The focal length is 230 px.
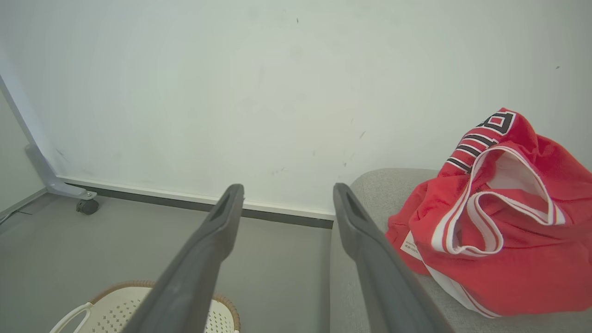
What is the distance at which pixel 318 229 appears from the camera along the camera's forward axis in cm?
77.1

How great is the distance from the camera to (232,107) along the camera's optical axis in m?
0.600

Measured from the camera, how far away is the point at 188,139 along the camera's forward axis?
676mm

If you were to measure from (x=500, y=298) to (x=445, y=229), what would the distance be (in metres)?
0.071

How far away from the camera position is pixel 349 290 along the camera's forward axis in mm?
323

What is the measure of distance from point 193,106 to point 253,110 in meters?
0.176

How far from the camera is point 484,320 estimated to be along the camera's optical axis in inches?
8.13

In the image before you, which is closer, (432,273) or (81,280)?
(432,273)

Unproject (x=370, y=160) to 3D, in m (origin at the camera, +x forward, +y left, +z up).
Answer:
(0.615, -0.203, 0.066)

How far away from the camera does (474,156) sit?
243mm

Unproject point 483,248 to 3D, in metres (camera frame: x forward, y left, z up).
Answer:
(0.196, -0.168, -0.058)

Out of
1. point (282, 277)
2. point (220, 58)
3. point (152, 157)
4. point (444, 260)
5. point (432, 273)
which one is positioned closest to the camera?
point (444, 260)

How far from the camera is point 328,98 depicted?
54.9 centimetres

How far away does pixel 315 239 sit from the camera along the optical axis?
741 mm

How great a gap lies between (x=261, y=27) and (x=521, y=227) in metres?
0.565

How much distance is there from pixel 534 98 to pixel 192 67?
805 mm

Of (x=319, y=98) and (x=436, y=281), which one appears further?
(x=319, y=98)

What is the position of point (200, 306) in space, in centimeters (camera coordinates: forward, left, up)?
(7.0, 3.0, -3.9)

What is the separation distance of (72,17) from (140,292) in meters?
0.715

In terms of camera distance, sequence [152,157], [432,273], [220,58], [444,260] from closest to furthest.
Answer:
[444,260] → [432,273] → [220,58] → [152,157]

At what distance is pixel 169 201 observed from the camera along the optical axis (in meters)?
0.826

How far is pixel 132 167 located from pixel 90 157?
6.75 inches

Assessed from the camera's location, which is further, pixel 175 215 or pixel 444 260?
pixel 175 215
